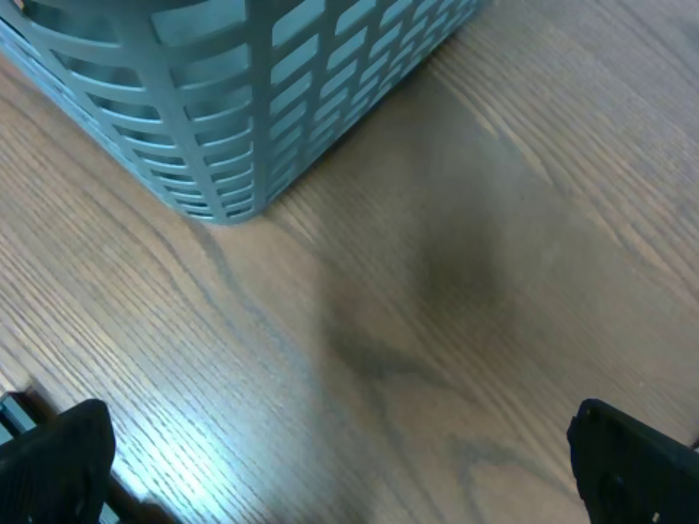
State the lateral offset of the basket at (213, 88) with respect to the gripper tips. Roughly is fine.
About 0.04 m left, I think.
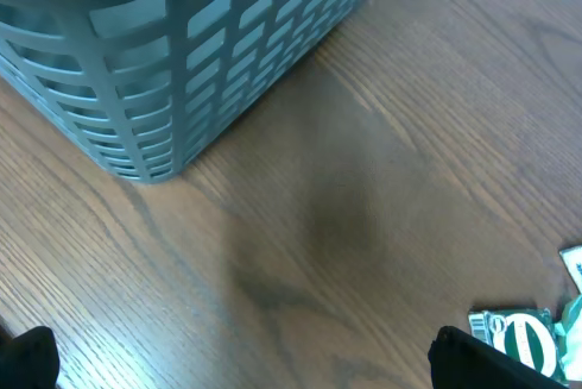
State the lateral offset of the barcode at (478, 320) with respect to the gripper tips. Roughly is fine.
About 0.21 m right, I think.
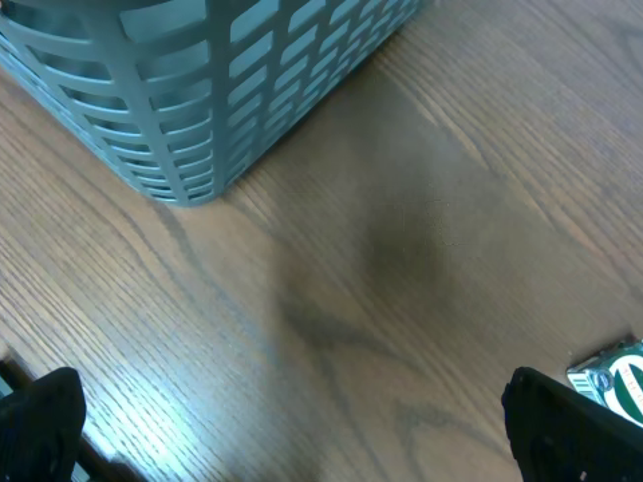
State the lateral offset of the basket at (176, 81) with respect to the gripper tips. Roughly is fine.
About 0.04 m left, I think.
